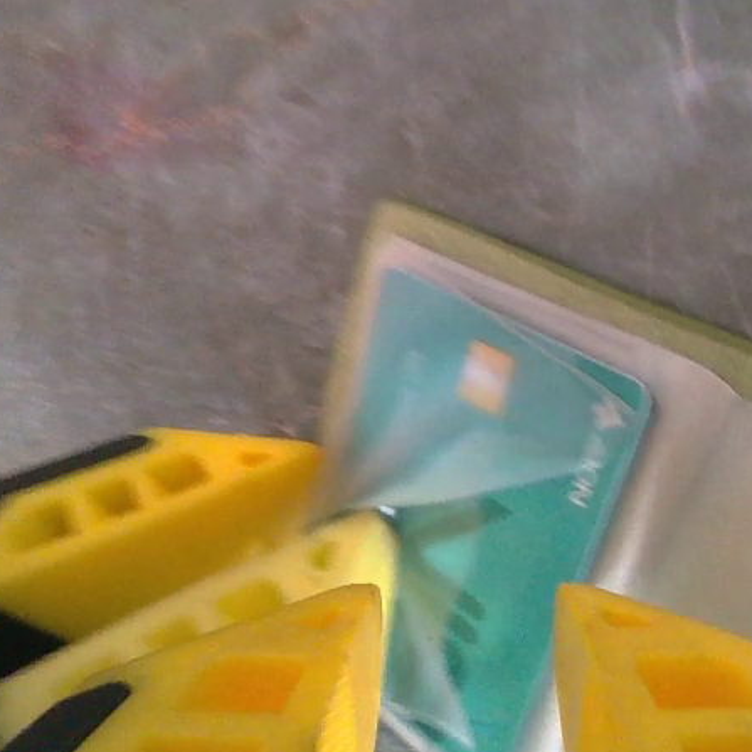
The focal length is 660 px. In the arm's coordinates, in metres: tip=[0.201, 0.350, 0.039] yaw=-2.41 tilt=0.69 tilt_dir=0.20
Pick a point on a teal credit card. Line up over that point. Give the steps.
Teal credit card: pixel (497, 436)
Going straight down, the gripper lands at: (535, 570)
Gap right in the picture ≈ -0.008 m
Gap up in the picture ≈ 0.021 m
Picture right, in the arm's axes = (cos(yaw), sin(yaw)) = (cos(-2.41), sin(-2.41)) = (-0.744, -0.668)
Picture up, in the arm's axes = (-sin(yaw), cos(yaw)) = (0.668, -0.744)
Move = gap right × picture right + gap up × picture up = -0.008 × (-0.744, -0.668) + 0.021 × (0.668, -0.744) = (0.020, -0.010) m
Target = tip + move = (0.201, 0.350) + (0.020, -0.010) = (0.221, 0.340) m
Distance to move = √(0.020² + (-0.010)²) = 0.022 m
Lined up before the move (within 0.02 m)? 0.022 ≥ 0.02, so no
